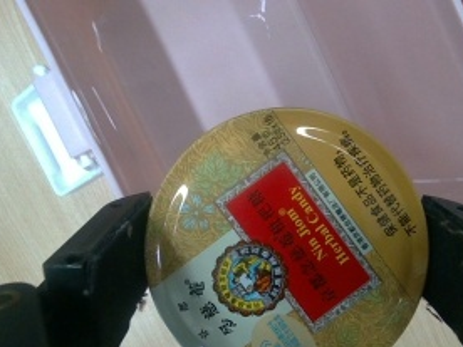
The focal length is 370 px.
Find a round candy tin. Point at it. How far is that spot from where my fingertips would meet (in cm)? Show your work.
Where the fingertips would meet: at (274, 222), depth: about 11.2 cm
Round candy tin: at (287, 238), depth: about 8.3 cm
Ahead = object depth - fingertip depth = 8.3 - 11.2 = -2.9 cm
Right of the fingertips: about 0.1 cm
Down from the fingertips: about 0.2 cm
Total distance = sqrt(ahead^2 + right^2 + down^2) = sqrt((-2.9)^2 + 0.1^2 + 0.2^2) = 2.9 cm
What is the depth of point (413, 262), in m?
0.08
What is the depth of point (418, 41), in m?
0.17
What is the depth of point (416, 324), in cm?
28.3
